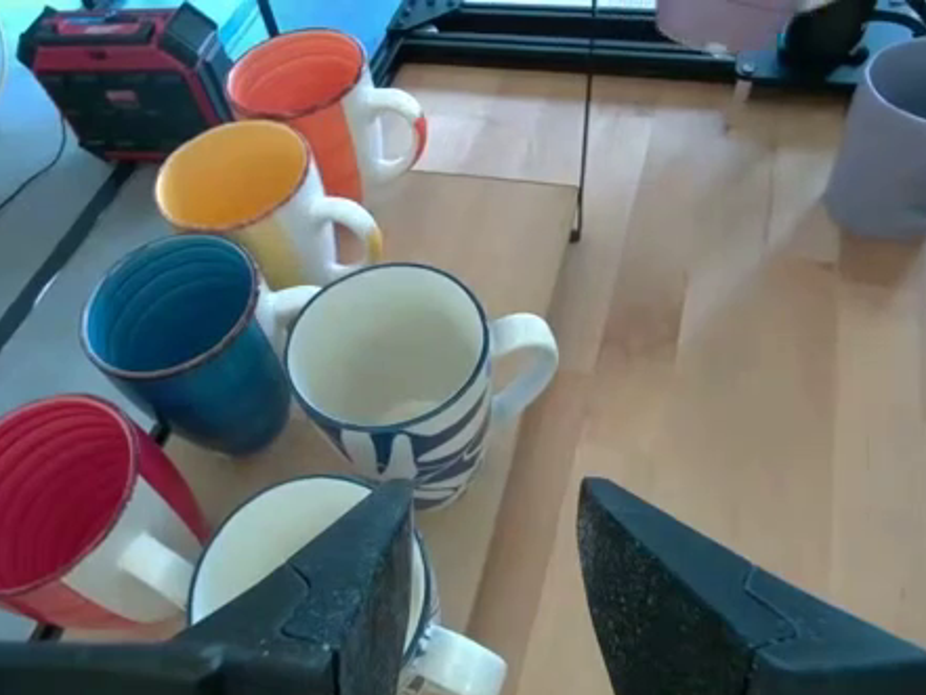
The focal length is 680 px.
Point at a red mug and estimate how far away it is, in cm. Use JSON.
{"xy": [72, 465], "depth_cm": 30.9}
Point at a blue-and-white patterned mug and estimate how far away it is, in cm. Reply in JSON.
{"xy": [393, 349], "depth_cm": 30.2}
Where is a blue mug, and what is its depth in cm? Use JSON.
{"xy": [183, 313], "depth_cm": 35.6}
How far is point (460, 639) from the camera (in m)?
0.225
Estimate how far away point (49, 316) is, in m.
1.757
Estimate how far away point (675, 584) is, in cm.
7.2
